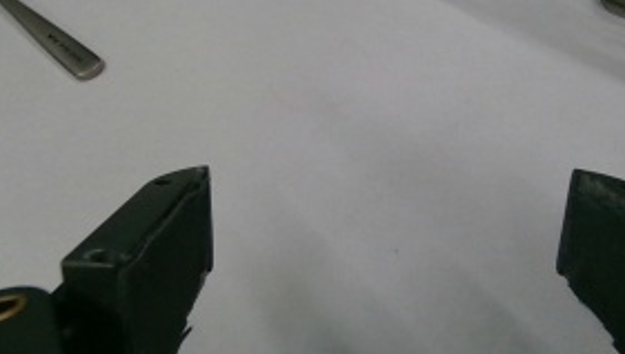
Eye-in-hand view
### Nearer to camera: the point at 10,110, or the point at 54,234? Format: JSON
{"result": "point at 54,234"}

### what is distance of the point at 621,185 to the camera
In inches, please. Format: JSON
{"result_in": 3.2}

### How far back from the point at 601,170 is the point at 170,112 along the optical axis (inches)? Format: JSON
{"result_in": 1.8}

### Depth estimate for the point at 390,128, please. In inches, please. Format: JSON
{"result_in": 6.3}

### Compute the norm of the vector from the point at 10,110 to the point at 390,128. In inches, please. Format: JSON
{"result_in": 6.1}

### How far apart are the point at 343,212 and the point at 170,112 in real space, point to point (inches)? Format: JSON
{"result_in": 3.2}

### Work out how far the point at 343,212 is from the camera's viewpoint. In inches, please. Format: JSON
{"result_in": 5.7}

